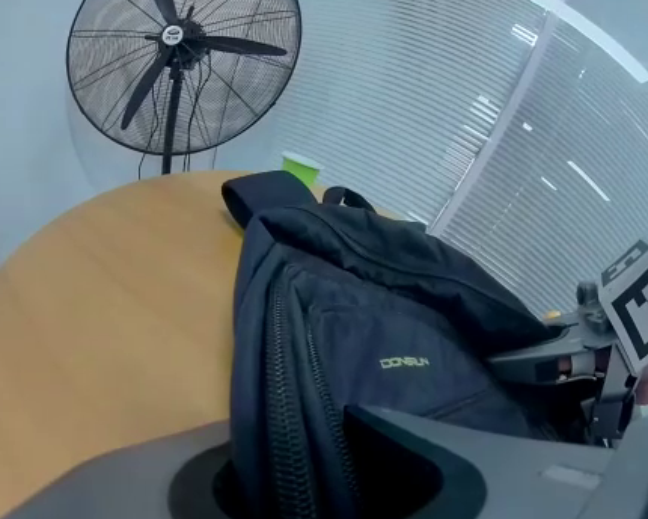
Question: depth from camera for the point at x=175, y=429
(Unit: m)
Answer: Estimated at 0.077 m.

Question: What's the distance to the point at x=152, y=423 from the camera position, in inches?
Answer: 2.9 in.

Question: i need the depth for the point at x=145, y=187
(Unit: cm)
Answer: It's roughly 25.8 cm from the lens.

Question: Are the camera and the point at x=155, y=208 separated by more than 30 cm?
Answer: no

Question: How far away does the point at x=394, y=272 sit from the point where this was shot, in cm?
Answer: The depth is 20.9 cm.

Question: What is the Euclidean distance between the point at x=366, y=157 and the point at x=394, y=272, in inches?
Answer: About 28.0 in.

